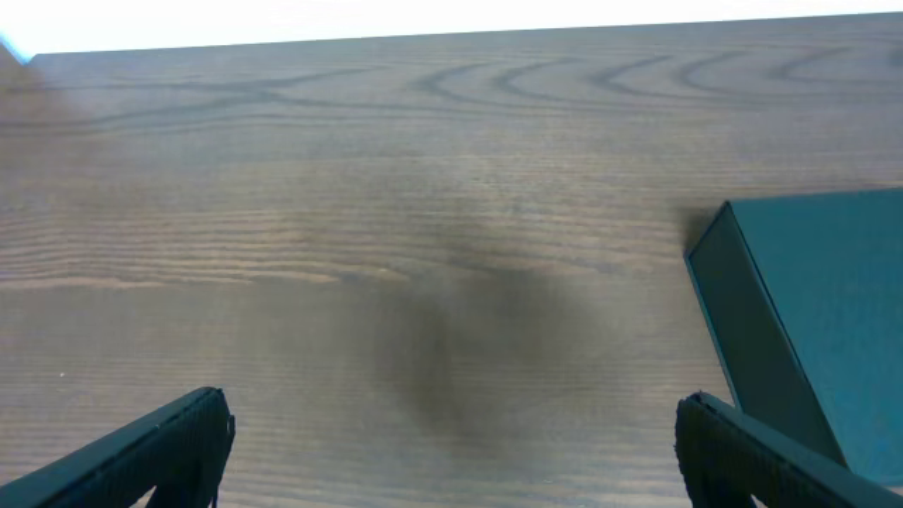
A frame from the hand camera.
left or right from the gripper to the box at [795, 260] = right
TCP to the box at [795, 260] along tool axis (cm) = 19.2
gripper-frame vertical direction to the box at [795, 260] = down
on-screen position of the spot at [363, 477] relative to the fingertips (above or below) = below
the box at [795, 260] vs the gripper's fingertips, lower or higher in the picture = higher
